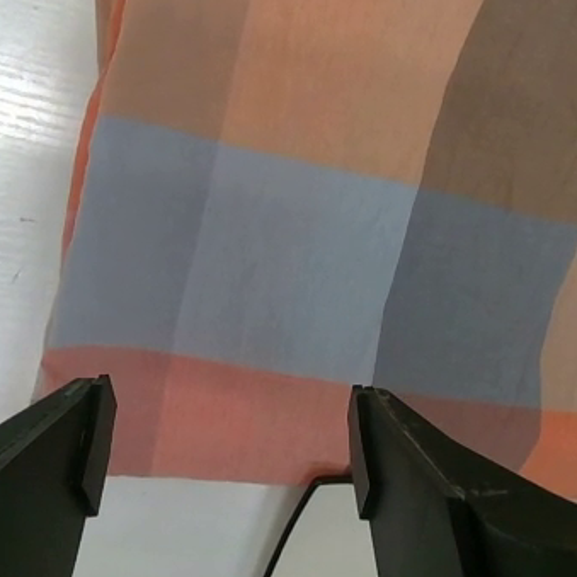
How far past the fingertips, in the pointing direction, is the cloth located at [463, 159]? [cm]
Answer: 18.4 cm ahead.
In the left-right direction, how far is the cloth from the fingers? [cm]
Answer: From here, 10.6 cm to the right.
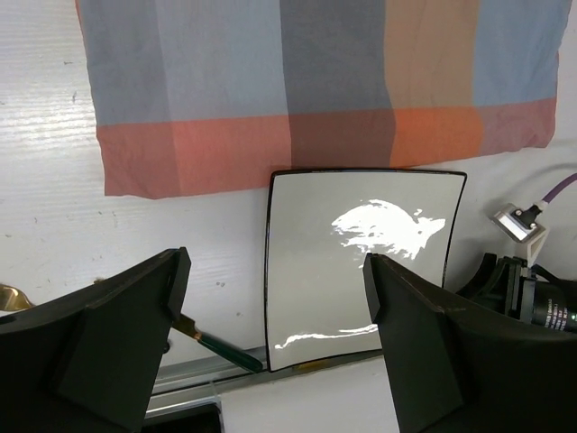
How far past the fingertips, in the pointing direction, is the cloth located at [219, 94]? [cm]
Answer: 19.5 cm ahead.
In the left-right direction, how far is the cloth from the fingers? [cm]
Answer: From here, 5.5 cm to the left.
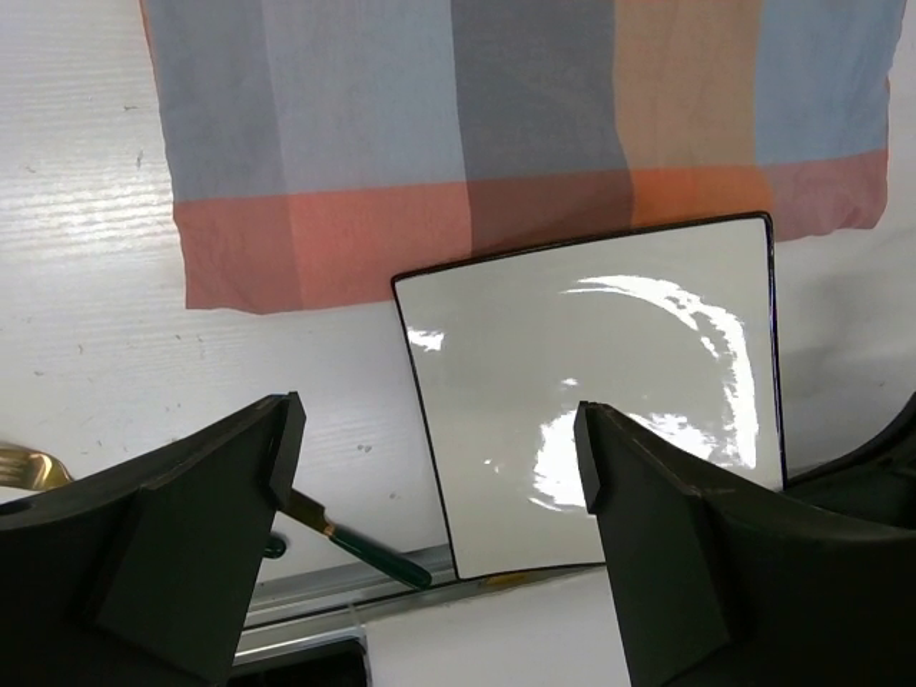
How far past the fingertips, in the pointing direction, is the plate located at [650, 322]? [cm]
Answer: 14.7 cm ahead.
In the left-right direction, how far is the cloth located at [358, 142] from the fingers? [cm]
Answer: From here, 5.1 cm to the left.
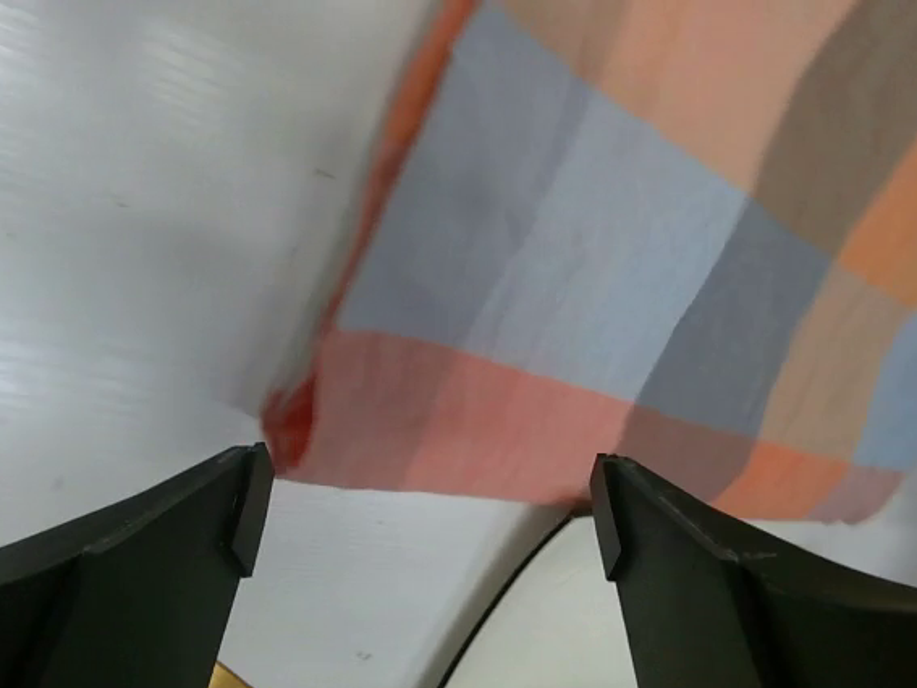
How far past the fingertips, in the pointing direction, is the cloth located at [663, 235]? [cm]
Answer: 13.8 cm ahead.
In the left-right direction, how far is the cloth from the fingers? [cm]
Answer: From here, 9.3 cm to the right.
